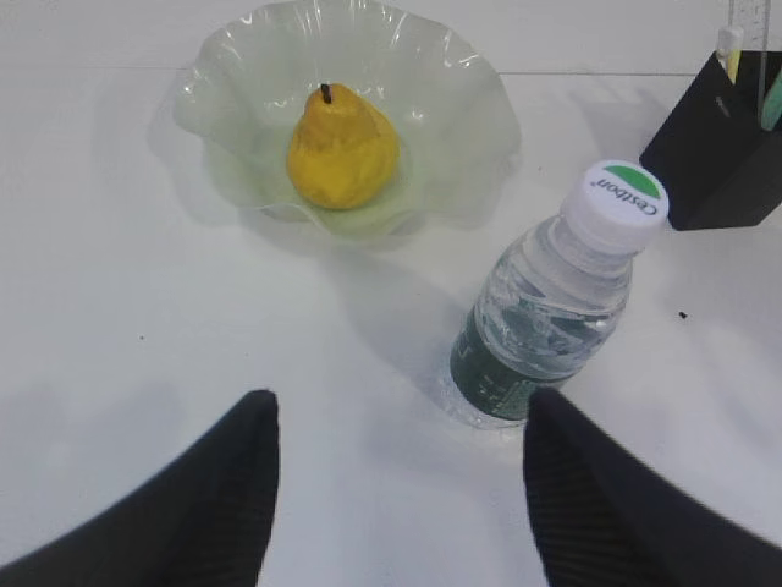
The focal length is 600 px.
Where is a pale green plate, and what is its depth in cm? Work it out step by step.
Position in the image: (248, 84)
Edge pixels: (190, 69), (509, 163)
Apparent size = √((509 - 190)² + (163 - 69)²) = 333 px
True size ≈ 21.5 cm
Depth = focal length · true size / apparent size = 600 · 21.5 / 333 = 38.7 cm
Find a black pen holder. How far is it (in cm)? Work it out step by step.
Position in the image: (715, 162)
Edge pixels: (706, 64), (715, 227)
Apparent size = √((715 - 706)² + (227 - 64)²) = 163 px
True size ≈ 11.5 cm
Depth = focal length · true size / apparent size = 600 · 11.5 / 163 = 42.3 cm
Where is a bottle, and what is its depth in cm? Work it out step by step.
Position in the image: (552, 299)
Edge pixels: (508, 247), (612, 330)
Apparent size = √((612 - 508)² + (330 - 247)²) = 133 px
True size ≈ 5.6 cm
Depth = focal length · true size / apparent size = 600 · 5.6 / 133 = 25.3 cm
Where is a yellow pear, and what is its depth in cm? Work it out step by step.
Position in the image: (343, 152)
Edge pixels: (298, 123), (385, 183)
Apparent size = √((385 - 298)² + (183 - 123)²) = 106 px
True size ≈ 6.6 cm
Depth = focal length · true size / apparent size = 600 · 6.6 / 106 = 37.4 cm
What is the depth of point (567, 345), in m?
0.252
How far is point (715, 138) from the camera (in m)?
0.395
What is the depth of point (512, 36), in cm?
54.0
